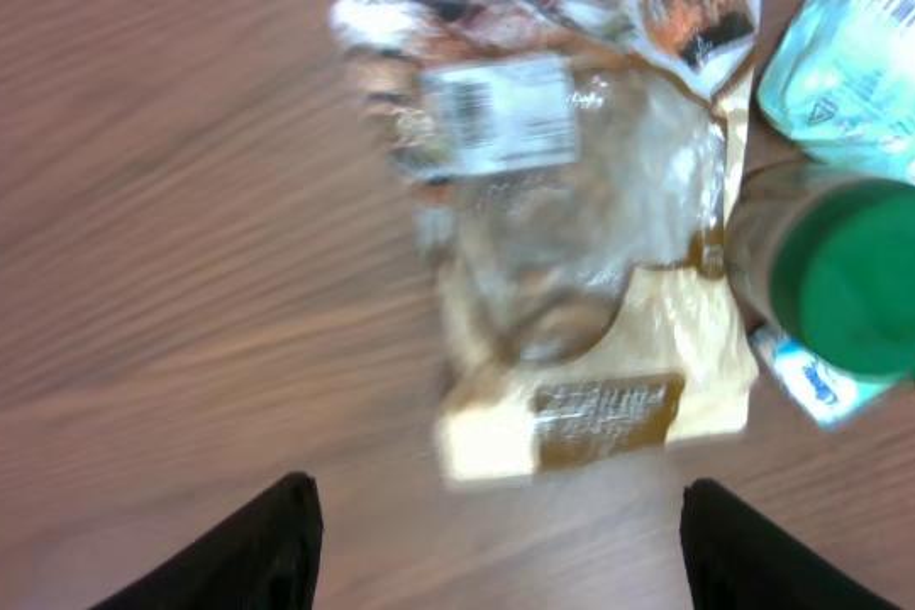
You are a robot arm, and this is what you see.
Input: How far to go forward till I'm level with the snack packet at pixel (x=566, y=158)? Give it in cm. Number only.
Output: 13.3
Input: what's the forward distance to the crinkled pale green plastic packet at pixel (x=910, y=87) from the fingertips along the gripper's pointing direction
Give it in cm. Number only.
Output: 14.4
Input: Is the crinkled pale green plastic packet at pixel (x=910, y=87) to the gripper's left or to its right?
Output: right
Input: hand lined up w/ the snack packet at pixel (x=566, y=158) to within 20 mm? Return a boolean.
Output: false
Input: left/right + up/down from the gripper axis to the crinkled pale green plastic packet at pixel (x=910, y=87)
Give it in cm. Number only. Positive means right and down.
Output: 14.4, -6.0
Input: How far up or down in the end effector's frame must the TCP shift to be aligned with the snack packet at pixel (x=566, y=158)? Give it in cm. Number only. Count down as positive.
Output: -3.6
